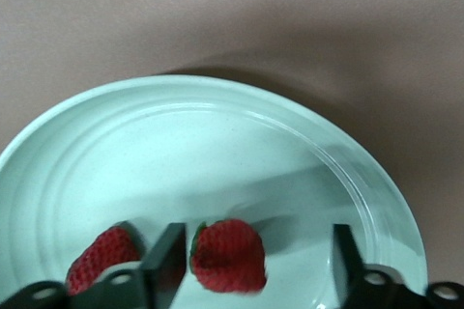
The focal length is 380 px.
width (the red strawberry seen at [226, 260]): 3.1 cm
measured depth of the red strawberry seen at [226, 260]: 15.0 cm
